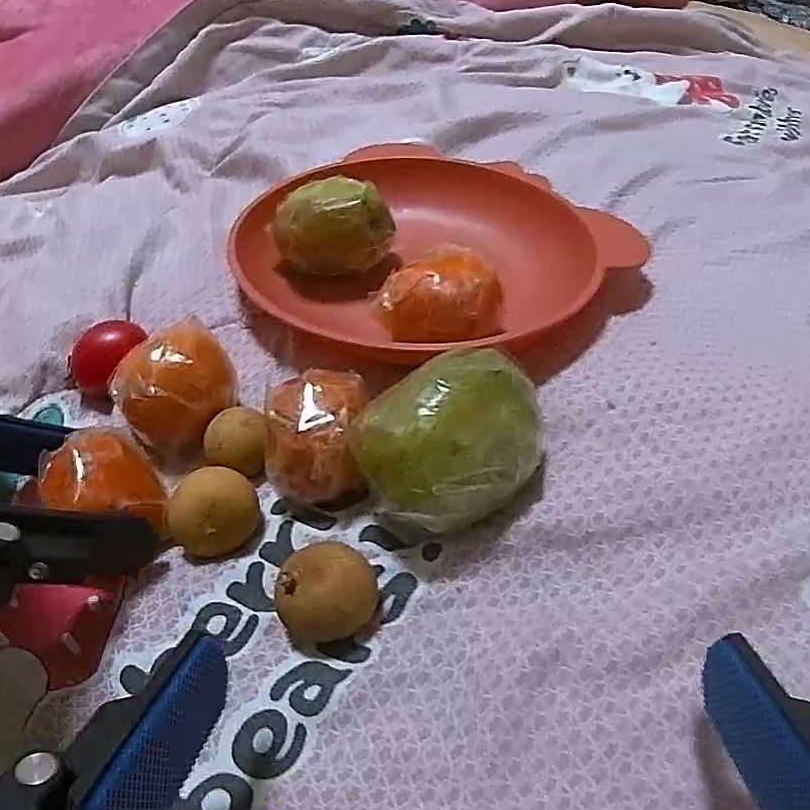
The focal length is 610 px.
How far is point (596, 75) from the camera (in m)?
0.423
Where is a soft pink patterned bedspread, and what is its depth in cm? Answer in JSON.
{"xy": [772, 412], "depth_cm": 17.8}
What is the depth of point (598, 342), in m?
0.203
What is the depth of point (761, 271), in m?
0.237
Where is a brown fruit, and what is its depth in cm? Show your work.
Location: (329, 591)
Edge pixels: (310, 544), (341, 641)
Size in the image = √((341 − 310)² + (641 − 544)²) = 102 px
True size ≈ 2.5 cm
Distance = focal length × true size ÷ size in the image = 610 × 2.5 ÷ 102 = 15.0 cm
